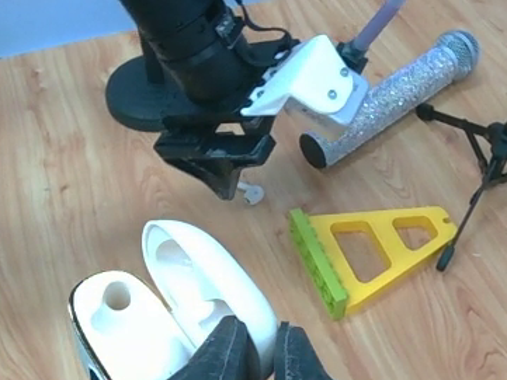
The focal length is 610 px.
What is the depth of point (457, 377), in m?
0.46
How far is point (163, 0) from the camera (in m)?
0.35
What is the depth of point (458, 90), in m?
0.65
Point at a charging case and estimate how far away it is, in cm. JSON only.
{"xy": [142, 330], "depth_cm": 14.8}
